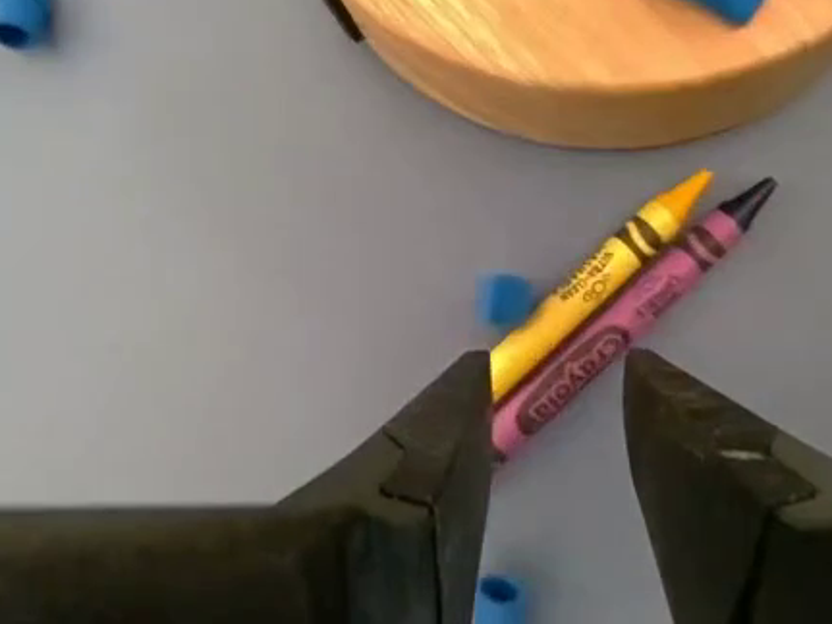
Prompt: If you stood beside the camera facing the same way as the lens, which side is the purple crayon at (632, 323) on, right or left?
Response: Right.

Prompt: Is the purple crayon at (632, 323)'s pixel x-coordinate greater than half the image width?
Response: Yes.

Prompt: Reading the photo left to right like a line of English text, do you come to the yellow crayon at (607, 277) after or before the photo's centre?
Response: After.

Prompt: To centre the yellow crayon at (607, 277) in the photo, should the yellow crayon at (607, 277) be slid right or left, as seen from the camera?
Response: Left.

